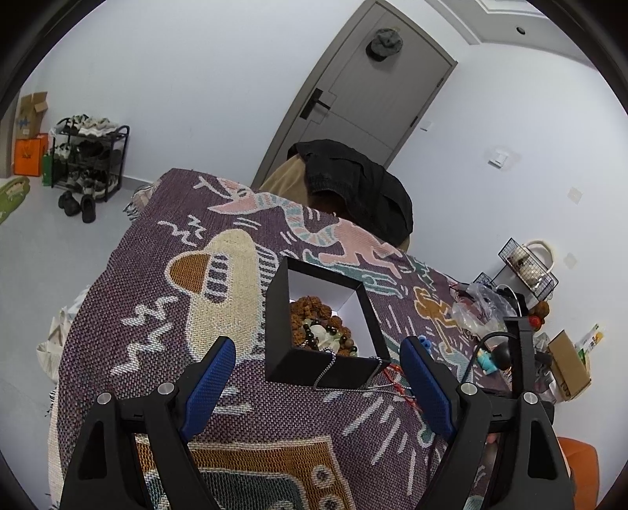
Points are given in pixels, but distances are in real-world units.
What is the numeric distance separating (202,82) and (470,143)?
1688 millimetres

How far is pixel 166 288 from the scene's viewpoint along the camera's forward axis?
0.687ft

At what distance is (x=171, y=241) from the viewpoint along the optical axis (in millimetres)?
258

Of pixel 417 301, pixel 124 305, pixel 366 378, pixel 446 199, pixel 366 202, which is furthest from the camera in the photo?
pixel 446 199

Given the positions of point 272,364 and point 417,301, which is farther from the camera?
point 417,301

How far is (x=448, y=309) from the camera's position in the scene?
1.776 ft

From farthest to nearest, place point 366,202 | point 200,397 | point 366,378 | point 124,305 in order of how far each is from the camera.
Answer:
point 366,202, point 366,378, point 124,305, point 200,397

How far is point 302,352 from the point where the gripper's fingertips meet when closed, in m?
0.051

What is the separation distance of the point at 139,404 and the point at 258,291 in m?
0.222

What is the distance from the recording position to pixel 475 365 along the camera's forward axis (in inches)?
16.48

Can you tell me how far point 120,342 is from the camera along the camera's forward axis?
14.2cm

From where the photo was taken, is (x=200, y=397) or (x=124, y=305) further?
(x=124, y=305)

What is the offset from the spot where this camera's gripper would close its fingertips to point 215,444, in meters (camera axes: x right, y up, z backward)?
(-0.073, -0.090, -0.001)

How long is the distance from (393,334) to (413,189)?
4.611ft

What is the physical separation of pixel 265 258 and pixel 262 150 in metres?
1.441

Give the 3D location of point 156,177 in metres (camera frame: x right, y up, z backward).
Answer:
(-1.154, 0.691, -1.373)

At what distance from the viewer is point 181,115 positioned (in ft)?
3.741

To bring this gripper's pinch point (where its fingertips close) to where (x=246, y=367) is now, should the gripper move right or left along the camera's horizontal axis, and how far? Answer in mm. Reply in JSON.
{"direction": "left", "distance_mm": 62}

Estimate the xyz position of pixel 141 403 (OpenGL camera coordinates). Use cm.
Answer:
(-6.3, -4.7, -6.1)

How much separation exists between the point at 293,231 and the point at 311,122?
134.7 cm

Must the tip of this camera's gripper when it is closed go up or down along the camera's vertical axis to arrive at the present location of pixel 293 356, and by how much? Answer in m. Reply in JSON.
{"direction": "down", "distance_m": 0.028}

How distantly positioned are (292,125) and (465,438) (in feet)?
5.612

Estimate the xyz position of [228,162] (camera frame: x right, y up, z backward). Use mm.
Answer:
(-609, 767, -1471)

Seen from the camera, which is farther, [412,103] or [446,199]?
[412,103]

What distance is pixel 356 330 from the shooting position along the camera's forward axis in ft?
0.888

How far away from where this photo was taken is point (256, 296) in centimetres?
27.3

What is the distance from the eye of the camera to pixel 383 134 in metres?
1.560
